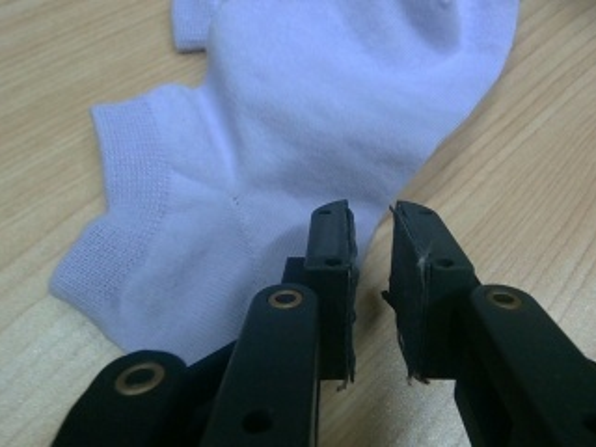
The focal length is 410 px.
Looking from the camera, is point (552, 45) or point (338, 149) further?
point (552, 45)

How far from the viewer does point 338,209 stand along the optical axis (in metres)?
0.098

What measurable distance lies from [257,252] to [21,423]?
7.1cm

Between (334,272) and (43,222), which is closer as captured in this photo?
(334,272)

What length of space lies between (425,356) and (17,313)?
4.19 inches

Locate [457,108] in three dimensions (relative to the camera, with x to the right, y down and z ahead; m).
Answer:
(0.051, -0.037, 0.126)

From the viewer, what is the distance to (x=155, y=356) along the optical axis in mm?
65

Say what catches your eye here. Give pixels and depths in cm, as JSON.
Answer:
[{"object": "ribbed cuff", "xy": [120, 200], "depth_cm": 10.5}]

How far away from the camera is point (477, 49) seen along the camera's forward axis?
0.457 ft

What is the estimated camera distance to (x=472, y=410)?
0.220 ft

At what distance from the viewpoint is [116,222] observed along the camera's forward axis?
10.2 centimetres

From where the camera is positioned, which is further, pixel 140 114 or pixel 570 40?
pixel 570 40

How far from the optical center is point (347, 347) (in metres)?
0.079

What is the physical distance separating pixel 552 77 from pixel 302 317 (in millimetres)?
148

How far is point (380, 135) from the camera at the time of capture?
0.113 meters

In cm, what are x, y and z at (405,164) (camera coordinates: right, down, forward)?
(3.0, -1.7, 11.2)

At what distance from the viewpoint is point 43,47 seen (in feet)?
0.496

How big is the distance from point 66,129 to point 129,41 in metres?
0.041
